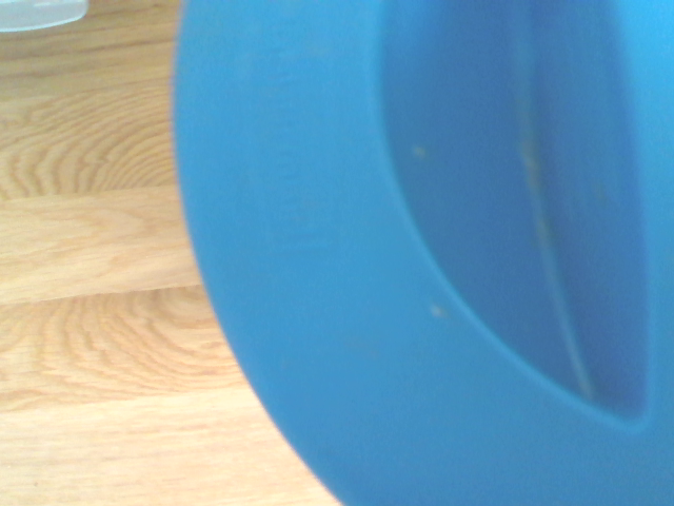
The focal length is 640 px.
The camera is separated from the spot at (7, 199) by 0.315 m.
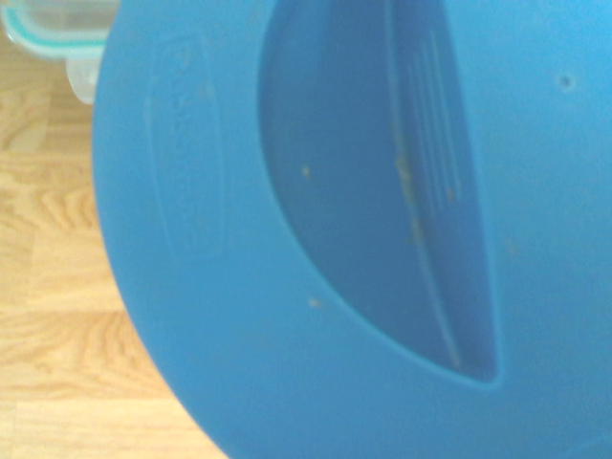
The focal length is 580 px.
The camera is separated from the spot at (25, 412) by 0.331 m.
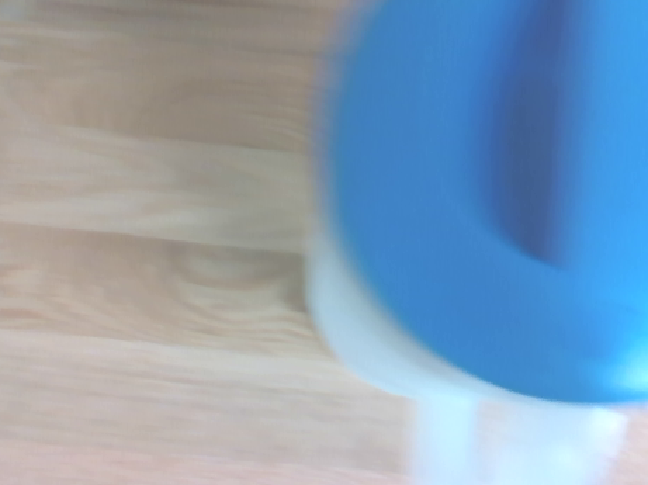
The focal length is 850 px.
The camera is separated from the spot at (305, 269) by 0.420 m.
